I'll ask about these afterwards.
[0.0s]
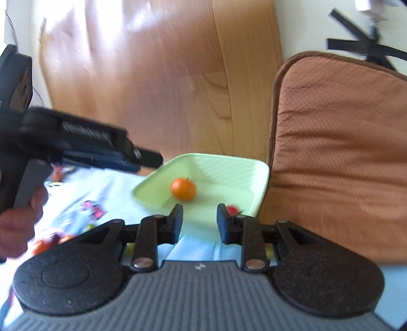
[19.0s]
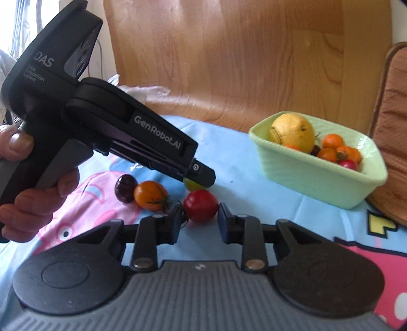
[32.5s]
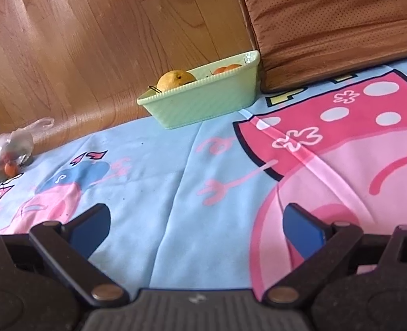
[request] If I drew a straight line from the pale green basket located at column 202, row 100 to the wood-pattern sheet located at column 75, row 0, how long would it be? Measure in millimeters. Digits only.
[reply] 335
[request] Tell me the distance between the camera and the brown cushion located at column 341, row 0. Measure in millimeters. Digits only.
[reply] 400
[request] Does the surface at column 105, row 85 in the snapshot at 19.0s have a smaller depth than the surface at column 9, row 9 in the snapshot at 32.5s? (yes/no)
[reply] yes
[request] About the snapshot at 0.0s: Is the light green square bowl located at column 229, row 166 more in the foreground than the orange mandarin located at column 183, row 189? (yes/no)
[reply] no
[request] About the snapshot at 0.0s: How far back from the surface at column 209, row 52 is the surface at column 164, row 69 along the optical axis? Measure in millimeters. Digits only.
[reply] 44
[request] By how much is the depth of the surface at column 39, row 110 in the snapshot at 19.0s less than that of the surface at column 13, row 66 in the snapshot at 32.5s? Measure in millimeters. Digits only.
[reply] 476
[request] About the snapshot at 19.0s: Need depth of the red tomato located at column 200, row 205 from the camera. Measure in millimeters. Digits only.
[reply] 137
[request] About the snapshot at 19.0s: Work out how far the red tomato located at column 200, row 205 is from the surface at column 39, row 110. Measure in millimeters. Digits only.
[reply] 123
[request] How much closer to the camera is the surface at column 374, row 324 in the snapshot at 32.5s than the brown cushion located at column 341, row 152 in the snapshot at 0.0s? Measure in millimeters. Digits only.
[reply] 191
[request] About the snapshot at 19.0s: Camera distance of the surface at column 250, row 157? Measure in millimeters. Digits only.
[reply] 258
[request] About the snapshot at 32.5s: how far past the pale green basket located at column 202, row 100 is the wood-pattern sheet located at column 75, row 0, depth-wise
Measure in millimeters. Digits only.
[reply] 86
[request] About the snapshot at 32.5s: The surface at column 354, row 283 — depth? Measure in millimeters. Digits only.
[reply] 58
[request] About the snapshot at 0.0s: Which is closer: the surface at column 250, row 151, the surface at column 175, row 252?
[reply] surface at column 175, row 252
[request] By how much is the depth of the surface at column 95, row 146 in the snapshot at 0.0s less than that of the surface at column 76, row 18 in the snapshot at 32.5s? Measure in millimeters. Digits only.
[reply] 363
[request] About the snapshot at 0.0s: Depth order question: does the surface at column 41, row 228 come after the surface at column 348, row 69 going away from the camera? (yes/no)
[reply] yes
